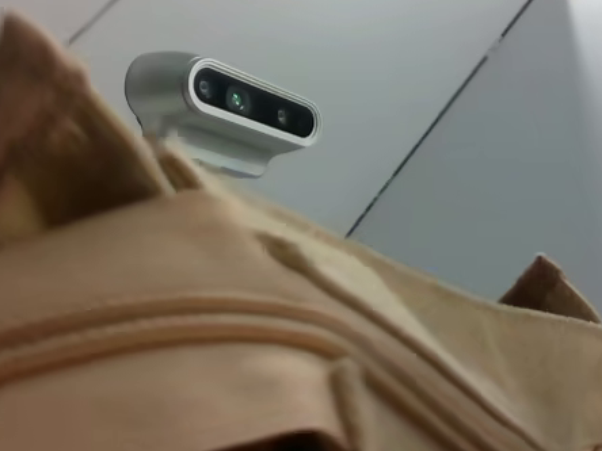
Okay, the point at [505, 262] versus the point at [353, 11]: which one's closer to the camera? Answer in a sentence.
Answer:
Weighing the point at [505, 262] against the point at [353, 11] for camera distance, the nearer is the point at [505, 262].
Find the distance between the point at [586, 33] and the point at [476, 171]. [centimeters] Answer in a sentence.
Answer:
The direct distance between the point at [586, 33] and the point at [476, 171] works out to 24.1 cm.
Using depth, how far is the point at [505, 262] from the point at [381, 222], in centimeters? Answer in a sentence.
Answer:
The point at [505, 262] and the point at [381, 222] sit about 19.9 cm from each other.
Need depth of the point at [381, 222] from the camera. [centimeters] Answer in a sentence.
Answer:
Along the camera's viewing axis, the point at [381, 222] is 99.1 cm out.
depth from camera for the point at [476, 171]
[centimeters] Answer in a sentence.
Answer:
From the lens, the point at [476, 171] is about 95.2 cm away.
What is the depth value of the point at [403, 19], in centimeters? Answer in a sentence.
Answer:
The z-distance from the camera to the point at [403, 19] is 101.0 cm.
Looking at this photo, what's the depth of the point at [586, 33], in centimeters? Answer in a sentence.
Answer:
From the look of it, the point at [586, 33] is 100.8 cm from the camera.
